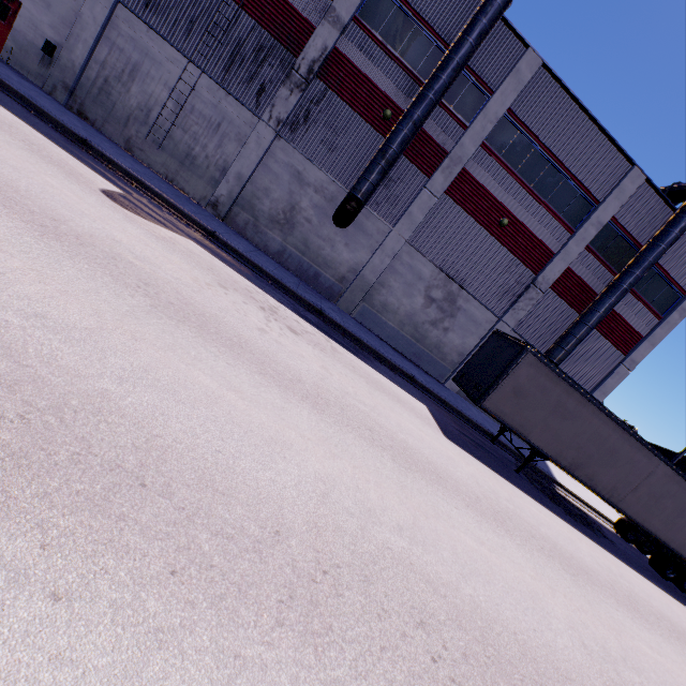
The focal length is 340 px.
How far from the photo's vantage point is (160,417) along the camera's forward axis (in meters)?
3.52

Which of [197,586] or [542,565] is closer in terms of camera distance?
[197,586]

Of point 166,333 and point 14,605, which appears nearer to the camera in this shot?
point 14,605

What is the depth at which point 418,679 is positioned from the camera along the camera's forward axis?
2.93 m

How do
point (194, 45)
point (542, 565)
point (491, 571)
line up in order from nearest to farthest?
point (491, 571) → point (542, 565) → point (194, 45)

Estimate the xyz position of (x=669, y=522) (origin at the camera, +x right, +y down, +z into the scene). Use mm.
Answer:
(13656, 7512, 14352)

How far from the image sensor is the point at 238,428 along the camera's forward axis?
4.23 m

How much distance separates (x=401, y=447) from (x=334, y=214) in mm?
12470

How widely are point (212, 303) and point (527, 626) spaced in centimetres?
757

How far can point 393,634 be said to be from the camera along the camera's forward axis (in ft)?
10.3

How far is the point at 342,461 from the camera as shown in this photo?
17.2 feet

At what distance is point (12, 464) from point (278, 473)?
7.73 ft

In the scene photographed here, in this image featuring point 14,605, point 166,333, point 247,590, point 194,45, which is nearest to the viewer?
point 14,605

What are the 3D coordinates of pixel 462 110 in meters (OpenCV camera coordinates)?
(5.78, -11.23, 16.59)

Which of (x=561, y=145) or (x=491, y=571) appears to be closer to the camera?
(x=491, y=571)

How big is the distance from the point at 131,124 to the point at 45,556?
1949cm

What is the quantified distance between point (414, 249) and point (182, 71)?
13.2 m

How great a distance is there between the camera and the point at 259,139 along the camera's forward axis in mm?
16078

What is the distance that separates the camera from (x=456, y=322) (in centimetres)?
1947

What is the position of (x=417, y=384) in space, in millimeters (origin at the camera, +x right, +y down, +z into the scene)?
(3310, 1834, 15242)

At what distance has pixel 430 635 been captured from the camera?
3436mm

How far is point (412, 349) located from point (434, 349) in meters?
1.33

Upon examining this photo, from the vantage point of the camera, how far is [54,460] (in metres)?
2.48
